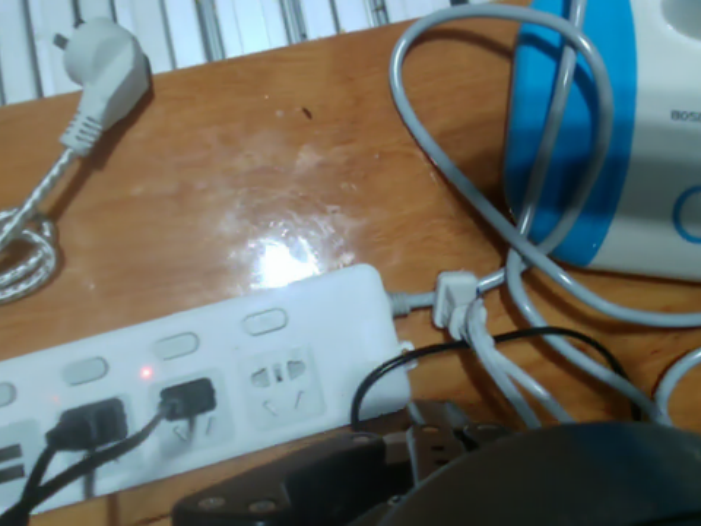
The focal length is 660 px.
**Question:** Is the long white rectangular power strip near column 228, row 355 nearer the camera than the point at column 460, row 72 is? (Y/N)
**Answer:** Y

